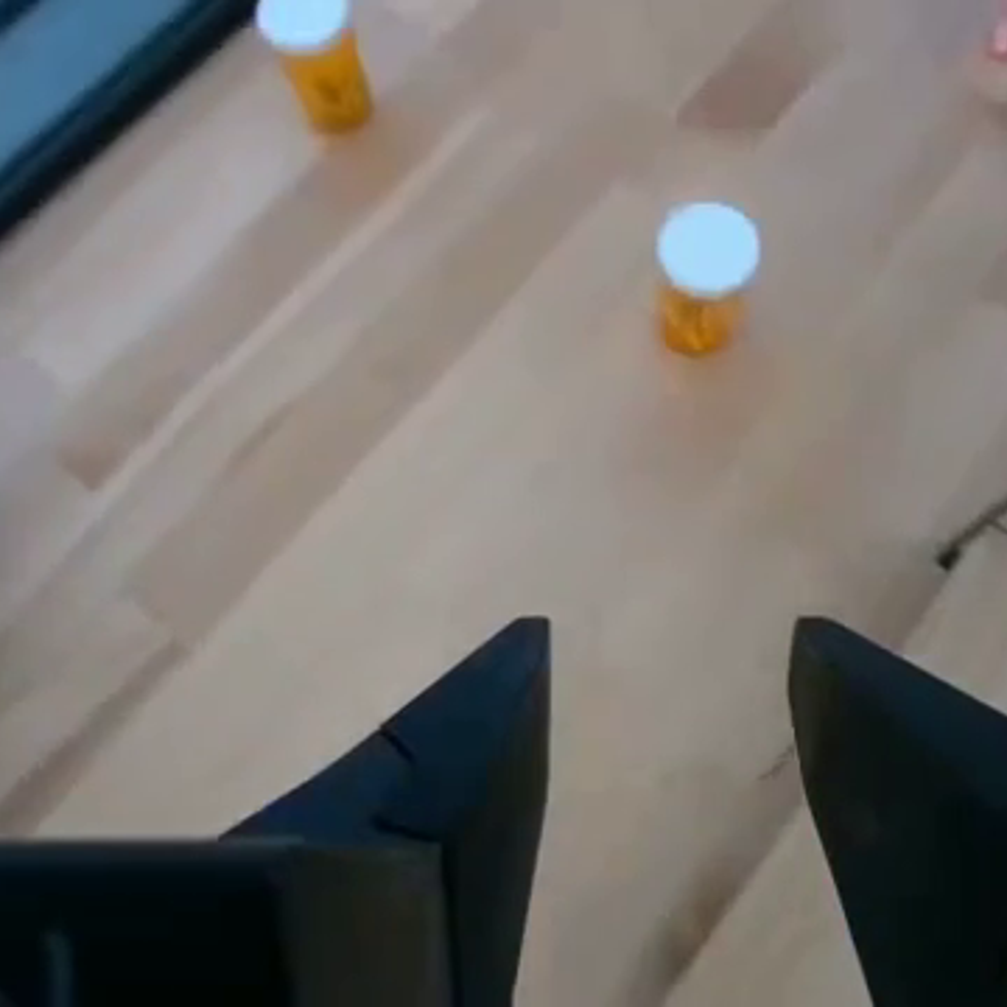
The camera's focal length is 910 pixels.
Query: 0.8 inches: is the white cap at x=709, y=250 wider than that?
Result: yes
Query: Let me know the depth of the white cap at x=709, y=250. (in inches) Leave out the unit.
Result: 15.6
